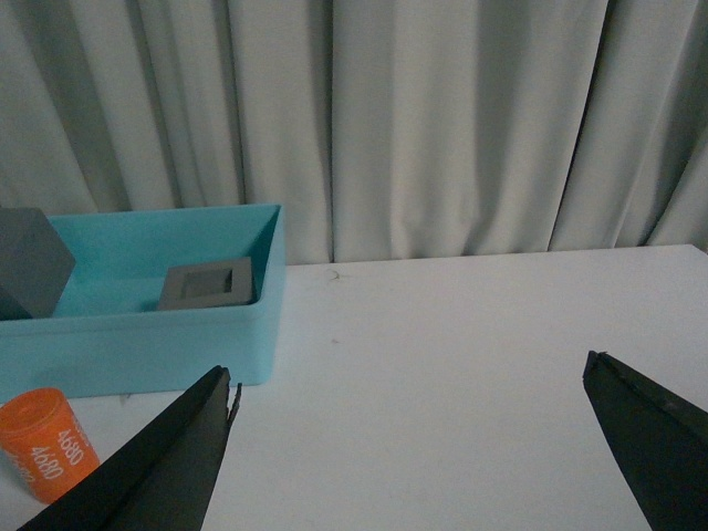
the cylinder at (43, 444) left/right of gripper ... left
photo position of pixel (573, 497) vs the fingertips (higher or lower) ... lower
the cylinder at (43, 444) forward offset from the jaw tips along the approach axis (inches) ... 5
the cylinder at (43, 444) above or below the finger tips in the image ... below
